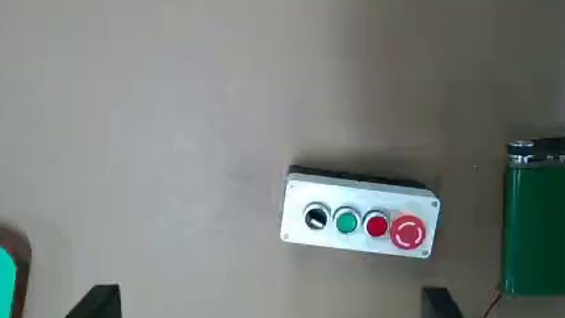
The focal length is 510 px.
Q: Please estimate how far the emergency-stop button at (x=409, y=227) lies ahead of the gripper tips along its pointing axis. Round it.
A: 38 centimeters
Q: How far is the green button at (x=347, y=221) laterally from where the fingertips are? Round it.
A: right by 5 centimeters
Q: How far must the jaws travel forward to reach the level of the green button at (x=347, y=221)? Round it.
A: 39 centimeters
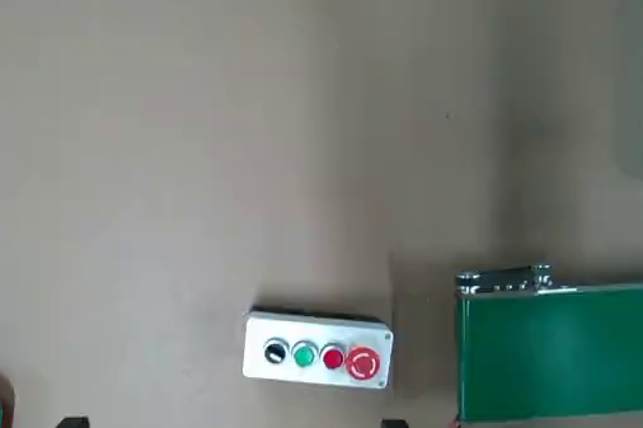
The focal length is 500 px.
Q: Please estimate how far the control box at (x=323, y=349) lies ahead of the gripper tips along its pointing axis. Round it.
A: 40 centimeters
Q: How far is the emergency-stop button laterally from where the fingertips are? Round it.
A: right by 11 centimeters
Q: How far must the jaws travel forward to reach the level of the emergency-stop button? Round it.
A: 39 centimeters
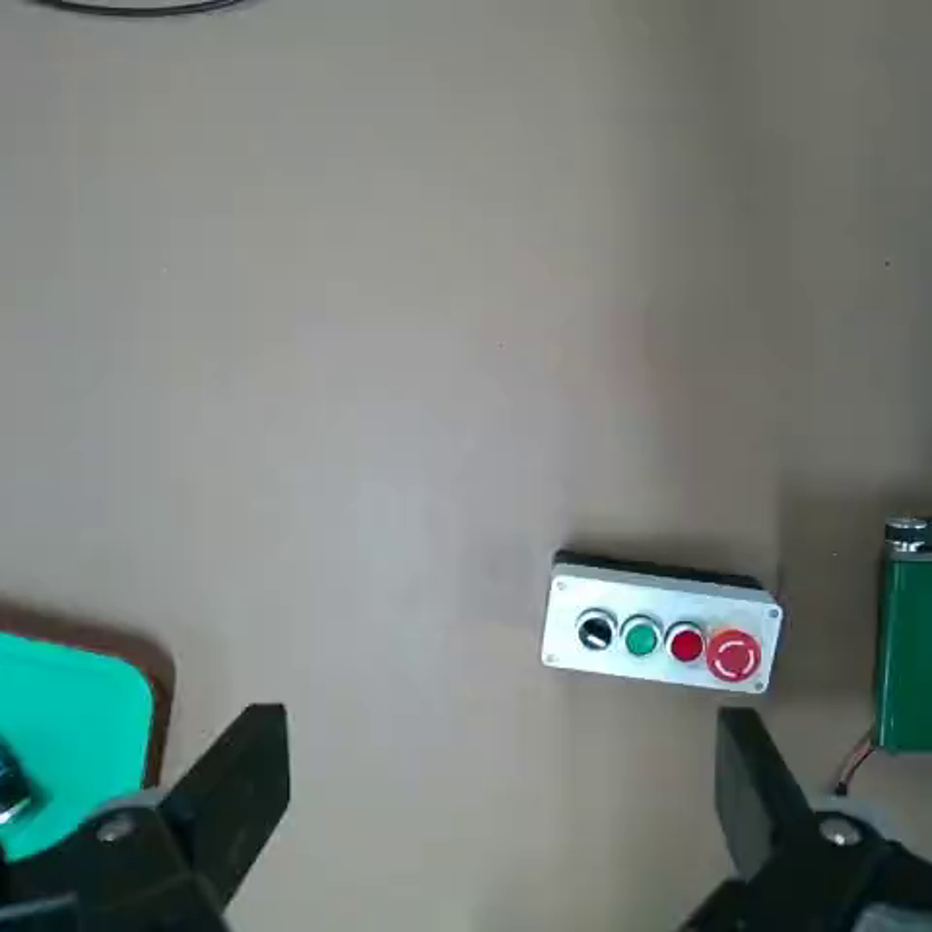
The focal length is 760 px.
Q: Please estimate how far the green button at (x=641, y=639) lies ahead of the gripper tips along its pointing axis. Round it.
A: 38 centimeters
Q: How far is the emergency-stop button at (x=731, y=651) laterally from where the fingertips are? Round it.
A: right by 13 centimeters
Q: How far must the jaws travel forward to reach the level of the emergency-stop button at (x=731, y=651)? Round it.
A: 37 centimeters
